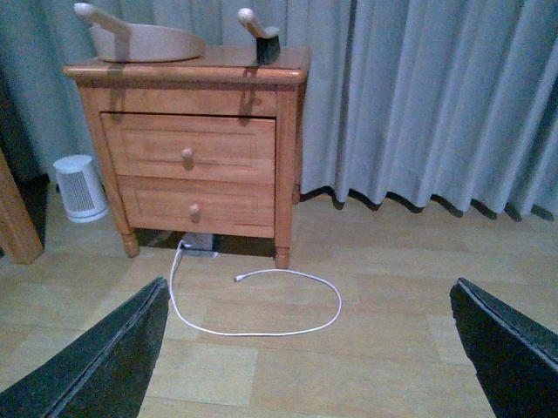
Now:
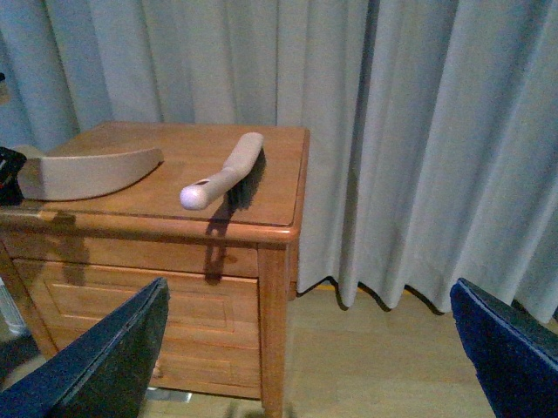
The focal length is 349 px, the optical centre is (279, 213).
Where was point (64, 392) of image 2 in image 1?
on the gripper
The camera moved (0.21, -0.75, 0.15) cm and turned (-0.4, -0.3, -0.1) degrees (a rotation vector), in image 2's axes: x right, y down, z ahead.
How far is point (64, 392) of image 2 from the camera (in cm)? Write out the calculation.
Same point in image 1: it moves with the camera, so can't triangulate
Depth by eye ≈ 6.1 cm
